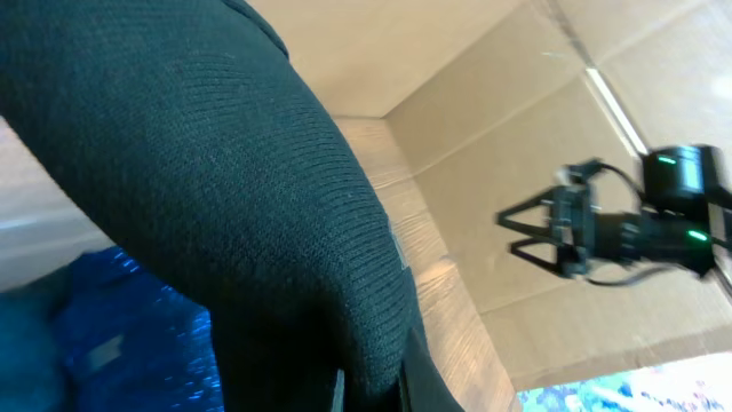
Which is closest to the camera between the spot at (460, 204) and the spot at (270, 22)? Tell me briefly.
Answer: The spot at (270, 22).
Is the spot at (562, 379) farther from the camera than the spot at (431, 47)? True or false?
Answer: true
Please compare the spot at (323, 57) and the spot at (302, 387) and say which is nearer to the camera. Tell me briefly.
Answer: The spot at (302, 387), by the look of it.
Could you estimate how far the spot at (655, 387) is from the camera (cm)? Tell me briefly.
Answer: Somewhere near 76.3 cm.
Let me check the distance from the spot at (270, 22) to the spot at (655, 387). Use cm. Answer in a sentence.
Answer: I'd say 98.1 cm.
